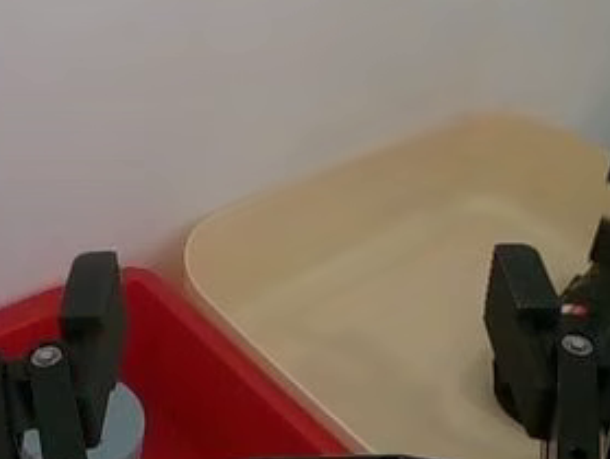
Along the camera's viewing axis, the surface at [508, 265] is 6.5 inches out.
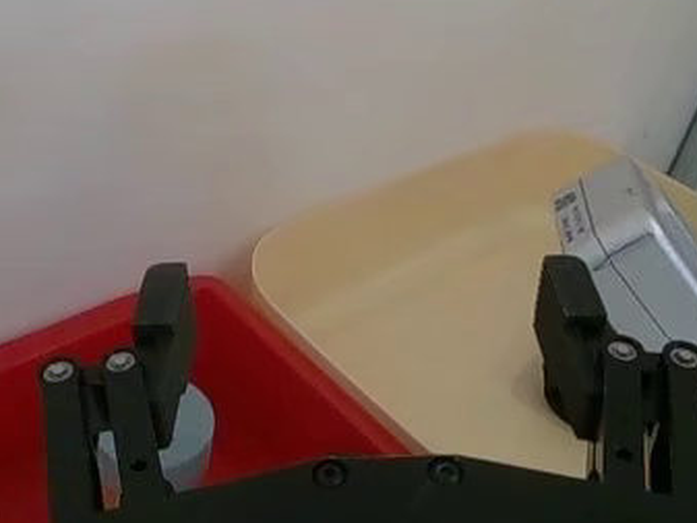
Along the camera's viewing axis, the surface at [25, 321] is 15.1 inches out.
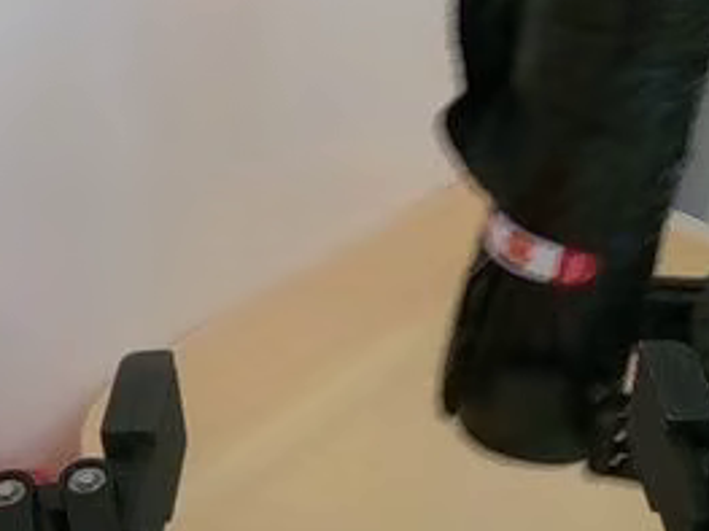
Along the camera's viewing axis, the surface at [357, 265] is 21.3 inches out.
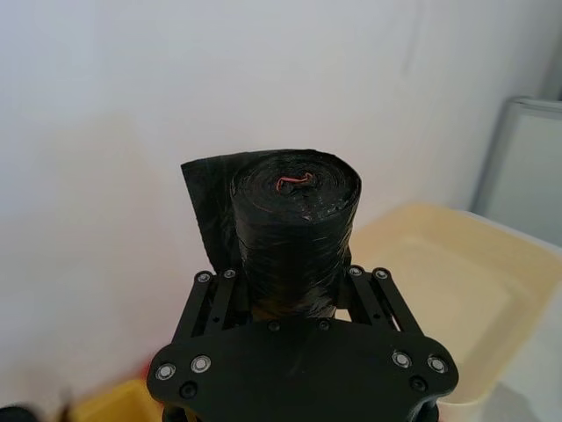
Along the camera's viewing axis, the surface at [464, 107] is 25.0 inches out.
